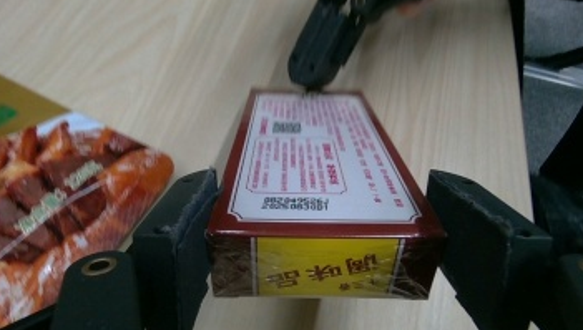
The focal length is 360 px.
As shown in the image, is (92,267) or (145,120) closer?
(92,267)

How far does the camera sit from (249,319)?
146 mm

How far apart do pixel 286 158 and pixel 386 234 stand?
0.038 m

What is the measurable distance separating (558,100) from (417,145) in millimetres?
1239

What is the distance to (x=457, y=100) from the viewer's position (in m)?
0.223

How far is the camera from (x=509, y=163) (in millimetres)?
200

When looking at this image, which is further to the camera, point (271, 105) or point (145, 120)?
point (145, 120)

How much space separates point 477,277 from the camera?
2.83 inches

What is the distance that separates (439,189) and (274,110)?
8.8cm

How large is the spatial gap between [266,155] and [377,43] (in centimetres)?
17.5

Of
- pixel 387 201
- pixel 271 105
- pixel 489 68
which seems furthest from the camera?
pixel 489 68

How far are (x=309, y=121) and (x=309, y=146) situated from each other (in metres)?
0.033

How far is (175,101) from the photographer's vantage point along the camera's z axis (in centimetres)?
20.5

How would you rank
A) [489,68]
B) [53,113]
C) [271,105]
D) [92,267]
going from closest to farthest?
1. [92,267]
2. [271,105]
3. [53,113]
4. [489,68]

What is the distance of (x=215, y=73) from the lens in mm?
219

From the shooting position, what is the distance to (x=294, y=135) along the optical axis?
4.74 inches

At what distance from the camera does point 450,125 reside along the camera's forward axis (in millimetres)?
212

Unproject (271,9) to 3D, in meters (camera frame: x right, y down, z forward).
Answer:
(-0.014, -0.111, 0.257)

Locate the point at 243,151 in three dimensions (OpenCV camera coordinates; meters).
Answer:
(-0.014, -0.004, 0.107)

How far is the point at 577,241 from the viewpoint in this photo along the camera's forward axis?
9.26 inches

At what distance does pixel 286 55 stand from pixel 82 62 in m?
0.125

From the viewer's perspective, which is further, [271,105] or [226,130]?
[226,130]

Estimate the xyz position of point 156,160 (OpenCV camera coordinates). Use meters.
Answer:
(-0.065, -0.002, 0.173)
